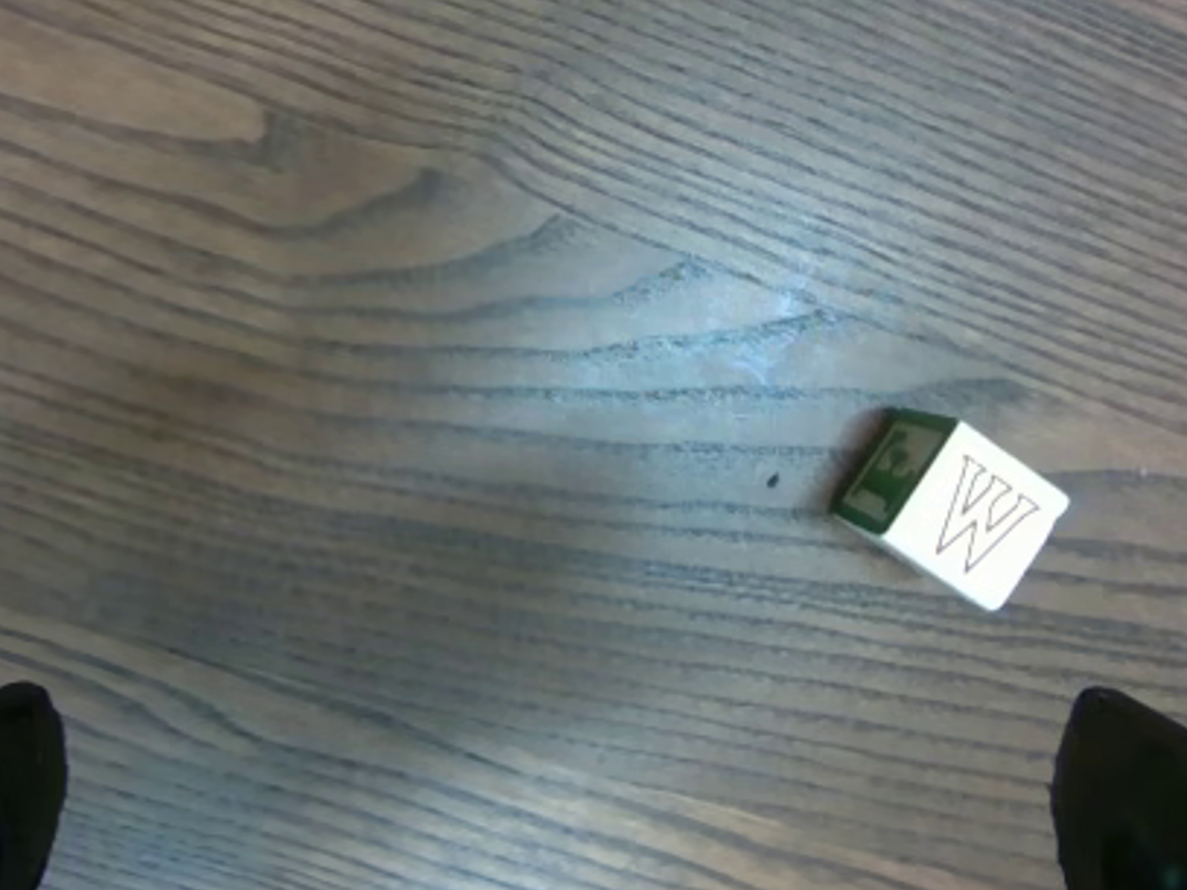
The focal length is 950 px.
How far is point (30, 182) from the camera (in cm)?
20.3
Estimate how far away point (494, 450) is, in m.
0.216
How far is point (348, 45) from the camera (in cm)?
20.8
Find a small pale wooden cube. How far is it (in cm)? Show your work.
Position in the image: (940, 500)
Opposite edges: (913, 562), (990, 441)
Apparent span = √((990 - 913)² + (562 - 441)²) = 143 px
Real span ≈ 3.0 cm
Distance = focal length · real span / apparent span = 950 · 3.0 / 143 = 19.9 cm
